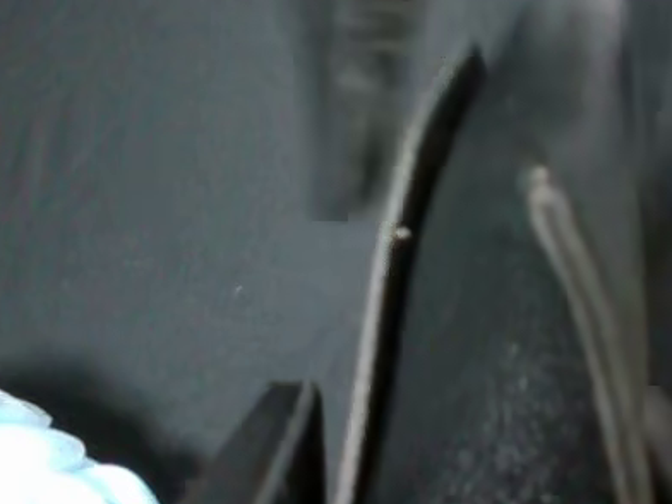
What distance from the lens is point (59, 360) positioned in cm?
44.4

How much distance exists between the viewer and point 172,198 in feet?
1.567

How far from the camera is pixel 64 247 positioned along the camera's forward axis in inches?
18.30

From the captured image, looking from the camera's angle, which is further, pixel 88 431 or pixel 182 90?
pixel 182 90

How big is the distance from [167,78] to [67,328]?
131mm

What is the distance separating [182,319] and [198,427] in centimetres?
4.7

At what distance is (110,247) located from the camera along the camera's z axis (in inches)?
18.35

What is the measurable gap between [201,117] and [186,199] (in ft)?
0.144

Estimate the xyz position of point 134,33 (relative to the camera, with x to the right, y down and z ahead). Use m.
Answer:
(-0.098, -0.107, 0.514)

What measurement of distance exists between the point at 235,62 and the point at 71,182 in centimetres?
9.8

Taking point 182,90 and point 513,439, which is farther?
point 182,90

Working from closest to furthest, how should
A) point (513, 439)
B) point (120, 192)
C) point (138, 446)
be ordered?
point (513, 439) < point (138, 446) < point (120, 192)

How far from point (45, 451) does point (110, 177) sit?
15.6 cm

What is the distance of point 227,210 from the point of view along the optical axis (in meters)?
0.476

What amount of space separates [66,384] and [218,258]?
82 mm

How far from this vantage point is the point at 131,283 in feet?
1.509

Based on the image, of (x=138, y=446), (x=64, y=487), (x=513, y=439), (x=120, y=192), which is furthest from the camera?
(x=120, y=192)

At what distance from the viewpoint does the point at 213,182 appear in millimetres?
482

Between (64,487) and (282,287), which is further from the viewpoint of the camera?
(282,287)

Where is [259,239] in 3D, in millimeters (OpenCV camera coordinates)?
(-34, -6, 473)

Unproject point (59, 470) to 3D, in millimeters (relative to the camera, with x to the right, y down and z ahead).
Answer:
(-91, 72, 359)

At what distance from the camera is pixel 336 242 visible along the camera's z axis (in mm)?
474

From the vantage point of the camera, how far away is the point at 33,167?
1.576 ft
